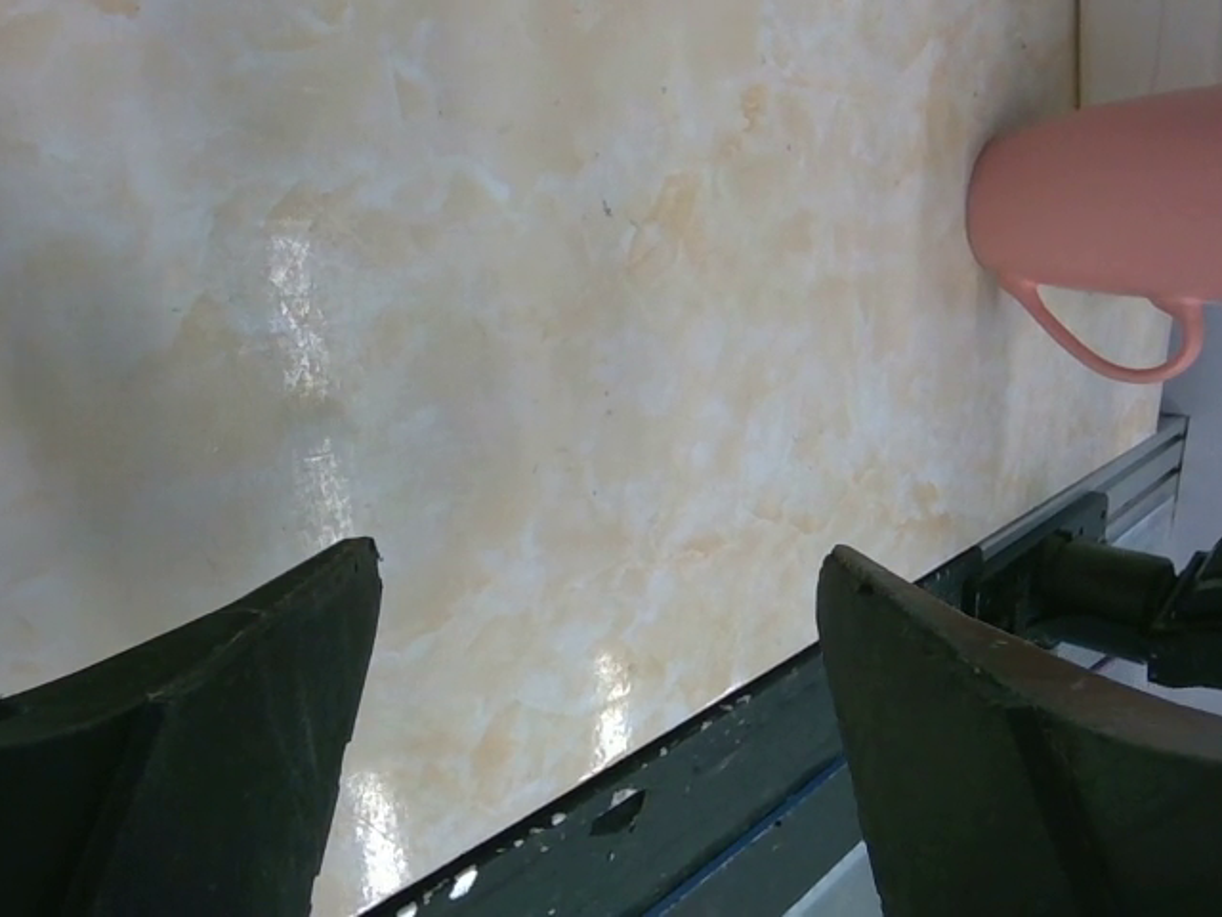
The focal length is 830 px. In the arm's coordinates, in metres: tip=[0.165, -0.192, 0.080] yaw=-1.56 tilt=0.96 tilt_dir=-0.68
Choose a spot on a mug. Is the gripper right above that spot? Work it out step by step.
Mug: at (1114, 190)
Where the gripper would land: (394, 497)
Offset right in the image ~ 0.283 m
Offset up in the image ~ 0.091 m
Image right, in the arm's axes = (cos(yaw), sin(yaw)) = (cos(-1.56), sin(-1.56)) = (0.011, -1.000)
Image up, in the arm's axes = (-sin(yaw), cos(yaw)) = (1.000, 0.011)
Move = offset right * image right + offset up * image up = 0.283 * (0.011, -1.000) + 0.091 * (1.000, 0.011) = (0.094, -0.282) m
Goal = tip + move = (0.165, -0.192) + (0.094, -0.282) = (0.259, -0.474) m
Distance to move = sqrt(0.094**2 + (-0.282)**2) = 0.297 m
Lined up (within 0.02 m)? 0.297 >= 0.02, so no
